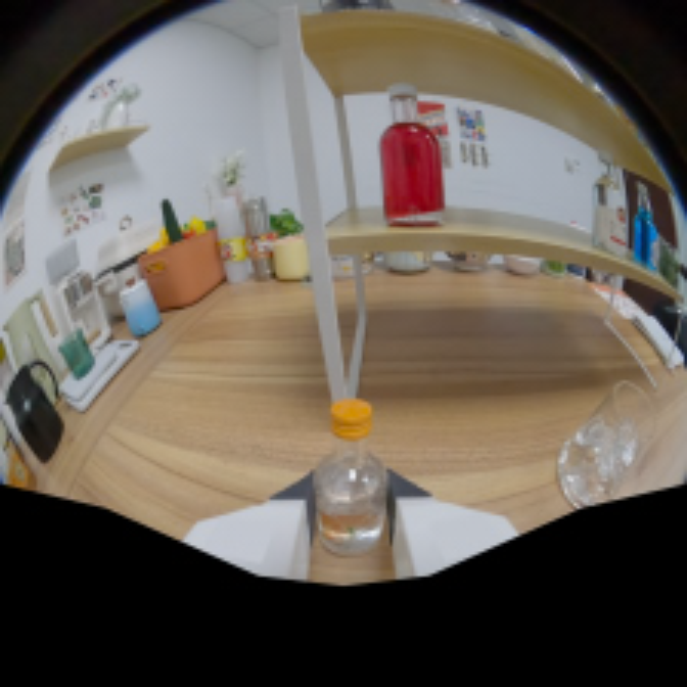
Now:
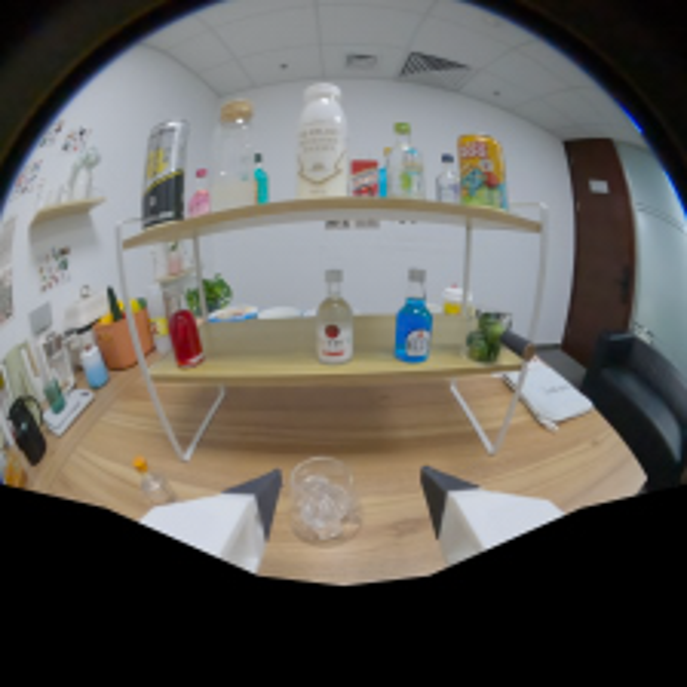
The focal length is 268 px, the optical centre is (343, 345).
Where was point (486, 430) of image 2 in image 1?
[647, 367]
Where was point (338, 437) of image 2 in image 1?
[552, 369]
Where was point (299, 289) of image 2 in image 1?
hidden
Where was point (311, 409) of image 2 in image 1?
[499, 336]
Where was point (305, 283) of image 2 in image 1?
hidden
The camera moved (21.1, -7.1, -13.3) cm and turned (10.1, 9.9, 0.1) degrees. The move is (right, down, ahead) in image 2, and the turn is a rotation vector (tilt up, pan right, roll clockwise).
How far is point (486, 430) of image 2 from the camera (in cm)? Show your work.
In image 1: (647, 367)
Lens distortion: too large to triangulate
Depth by eye ≈ 39.4 cm
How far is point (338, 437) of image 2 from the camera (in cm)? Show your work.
In image 1: (552, 369)
Lens distortion: too large to triangulate
Depth by eye ≈ 40.8 cm
